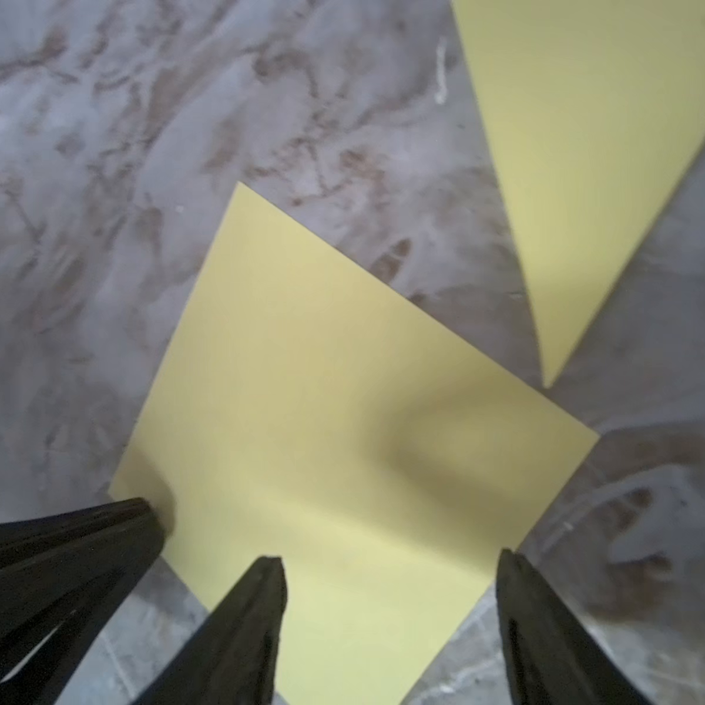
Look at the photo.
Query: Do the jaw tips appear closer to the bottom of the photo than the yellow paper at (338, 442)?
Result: Yes.
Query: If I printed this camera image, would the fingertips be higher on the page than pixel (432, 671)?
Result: Yes.
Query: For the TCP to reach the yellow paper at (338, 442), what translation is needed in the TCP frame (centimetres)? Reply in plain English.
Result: 1.9 centimeters to the left, 0.0 centimeters up and 4.7 centimeters forward from the fingertips.
